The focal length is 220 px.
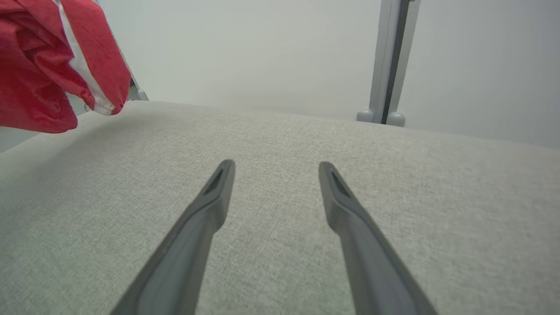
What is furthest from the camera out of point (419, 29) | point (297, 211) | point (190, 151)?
point (419, 29)

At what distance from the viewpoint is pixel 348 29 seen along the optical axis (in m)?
0.456

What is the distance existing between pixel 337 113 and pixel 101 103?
19.55 inches

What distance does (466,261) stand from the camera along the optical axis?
0.116 metres

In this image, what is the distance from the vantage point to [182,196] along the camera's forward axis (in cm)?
18.6

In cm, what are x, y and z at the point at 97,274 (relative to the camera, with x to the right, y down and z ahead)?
(-12.0, 8.0, 13.6)

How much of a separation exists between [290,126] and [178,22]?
2.026 ft

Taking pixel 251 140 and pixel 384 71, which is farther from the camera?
pixel 384 71

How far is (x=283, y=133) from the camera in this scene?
262 mm

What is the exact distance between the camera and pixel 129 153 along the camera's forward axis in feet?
0.861

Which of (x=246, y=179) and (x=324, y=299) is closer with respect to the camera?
(x=324, y=299)

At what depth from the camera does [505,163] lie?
0.600ft

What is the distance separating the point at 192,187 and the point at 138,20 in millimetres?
837

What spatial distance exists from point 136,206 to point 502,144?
1.197 feet

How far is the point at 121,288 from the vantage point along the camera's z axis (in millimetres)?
127

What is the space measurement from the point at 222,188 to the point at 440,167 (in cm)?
19.4

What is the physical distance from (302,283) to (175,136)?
0.248 metres

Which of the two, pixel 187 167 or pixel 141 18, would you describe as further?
pixel 141 18

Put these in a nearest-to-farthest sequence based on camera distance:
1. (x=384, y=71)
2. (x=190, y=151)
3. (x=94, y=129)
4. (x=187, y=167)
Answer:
(x=187, y=167) < (x=190, y=151) < (x=94, y=129) < (x=384, y=71)

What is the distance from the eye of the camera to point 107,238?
0.520 feet

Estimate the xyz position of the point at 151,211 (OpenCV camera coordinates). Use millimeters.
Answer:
(-106, 48, 176)

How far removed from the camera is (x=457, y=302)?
101 millimetres

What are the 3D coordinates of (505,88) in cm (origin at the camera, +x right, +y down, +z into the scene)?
(42.7, -12.4, 38.0)
